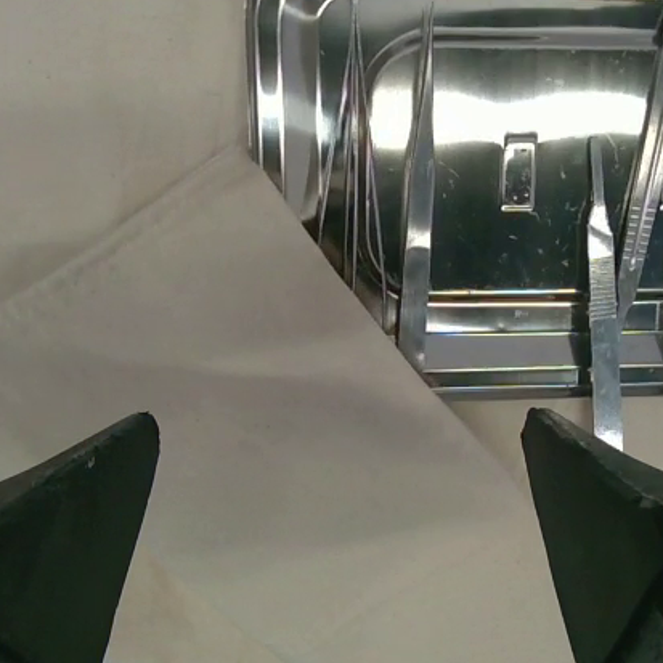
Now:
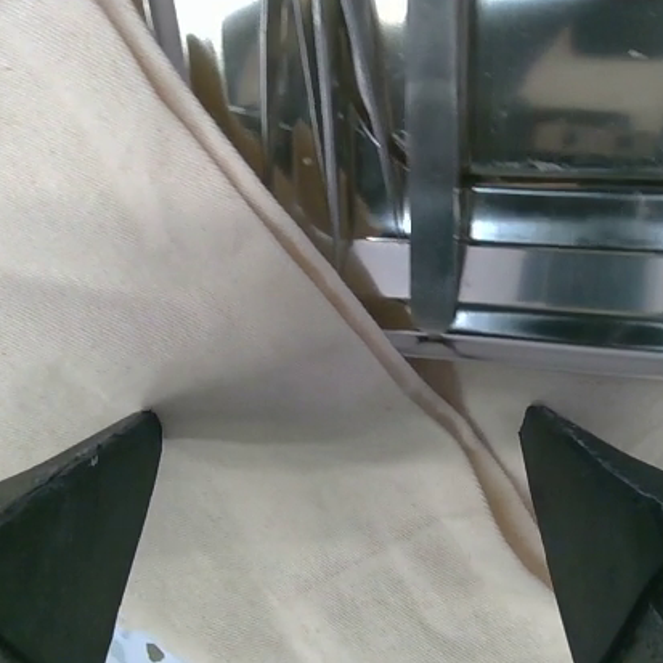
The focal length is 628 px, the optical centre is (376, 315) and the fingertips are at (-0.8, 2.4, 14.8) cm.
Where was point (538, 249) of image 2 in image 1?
[467, 335]
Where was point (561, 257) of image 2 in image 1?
[478, 338]
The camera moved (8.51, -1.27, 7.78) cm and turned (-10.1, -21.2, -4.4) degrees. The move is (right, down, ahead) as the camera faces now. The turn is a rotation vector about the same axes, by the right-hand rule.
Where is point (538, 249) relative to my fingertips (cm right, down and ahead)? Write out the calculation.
In image 1: (467, 335)
Lens distortion: small
With the camera's turn undone = (467, 335) rotated by (10.1, 21.2, 4.4) degrees = (736, 235)
Parallax in x = 736 - 538 = 198 px
Pixels from centre = 736 - 376 = 360 px
Depth = (focal length * move right - pixels from centre * move ahead) / parallax = (628 * 8.51 - 360 * 7.78) / 198 = (5344.28 - 2800.8) / 198 = 2543.48 / 198 = 12.8 cm
Right of the camera = (x - centre x) * depth / focal length = (538 - 376) * 12.8 / 628 = 3.3 cm
Down from the camera = (y - centre y) * depth / focal length = (249 - 315) * 12.8 / 628 = -1.3 cm
From the fingertips = (right, down, depth) - fingertips = (3.3, -1.3, 12.8) - (-0.8, 2.4, 14.8) = (4.1, -3.7, -2.0) cm
Between the fingers? no
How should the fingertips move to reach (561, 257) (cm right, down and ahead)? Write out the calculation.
In image 1: (478, 338)
Lens distortion: small
With the camera's turn undone = (478, 338) rotated by (10.1, 21.2, 4.4) degrees = (750, 240)
Parallax in x = 750 - 561 = 189 px
Pixels from centre = 750 - 376 = 374 px
Depth = (focal length * move right - pixels from centre * move ahead) / parallax = (628 * 8.51 - 374 * 7.78) / 189 = (5344.28 - 2909.72) / 189 = 2434.56 / 189 = 12.9 cm
Right of the camera = (x - centre x) * depth / focal length = (561 - 376) * 12.9 / 628 = 3.8 cm
Down from the camera = (y - centre y) * depth / focal length = (257 - 315) * 12.9 / 628 = -1.2 cm
From the fingertips = (right, down, depth) - fingertips = (3.8, -1.2, 12.9) - (-0.8, 2.4, 14.8) = (4.6, -3.6, -1.9) cm
Between the fingers? no
